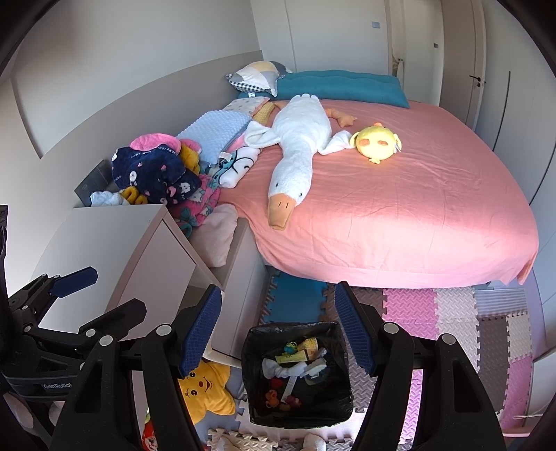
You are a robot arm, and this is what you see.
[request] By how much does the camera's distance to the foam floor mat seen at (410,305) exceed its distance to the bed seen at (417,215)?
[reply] about 0.208 m
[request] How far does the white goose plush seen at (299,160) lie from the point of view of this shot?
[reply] about 0.680 m
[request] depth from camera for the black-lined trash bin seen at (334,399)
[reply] about 0.536 m
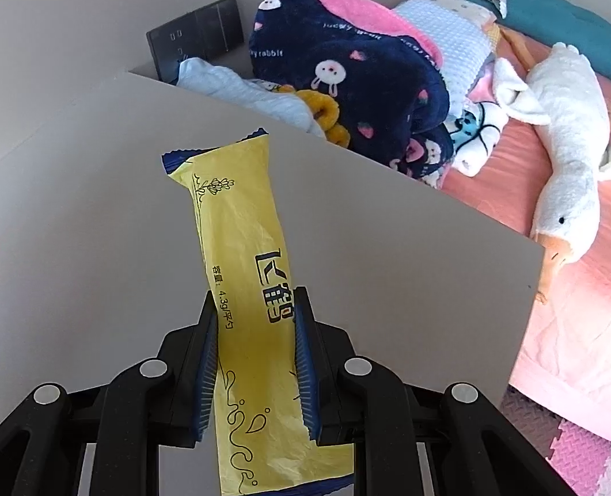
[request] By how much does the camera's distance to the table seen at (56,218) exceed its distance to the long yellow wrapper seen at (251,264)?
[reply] about 0.117 m
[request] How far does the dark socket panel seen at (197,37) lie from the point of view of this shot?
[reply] about 0.423 m
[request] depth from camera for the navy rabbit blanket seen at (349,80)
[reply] about 0.393 m
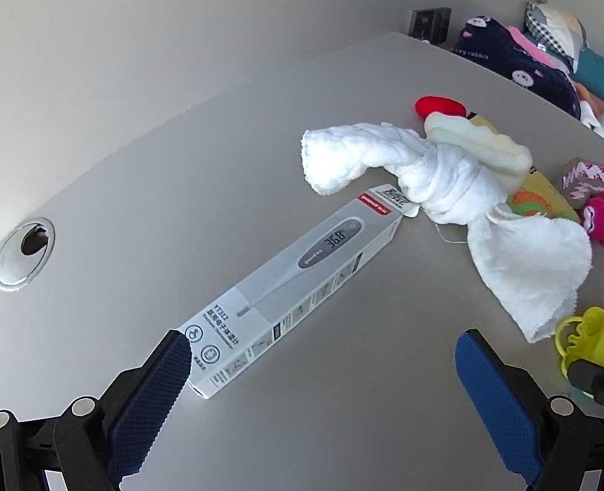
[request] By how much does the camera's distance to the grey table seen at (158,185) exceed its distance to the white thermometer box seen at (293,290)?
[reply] about 0.076 m
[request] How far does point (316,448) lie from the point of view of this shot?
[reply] about 0.131 m
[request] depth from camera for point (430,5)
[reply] about 0.489 m
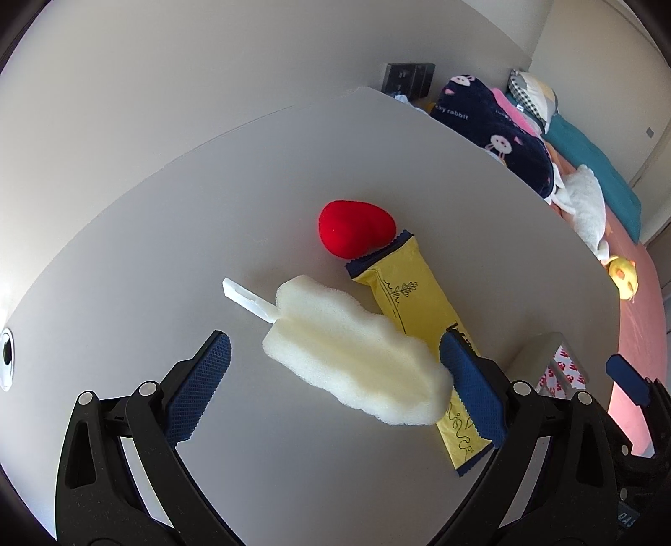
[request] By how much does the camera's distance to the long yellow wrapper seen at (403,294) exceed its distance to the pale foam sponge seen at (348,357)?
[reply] about 0.037 m
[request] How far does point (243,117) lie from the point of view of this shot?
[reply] about 0.224 m
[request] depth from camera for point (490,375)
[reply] about 0.072 m
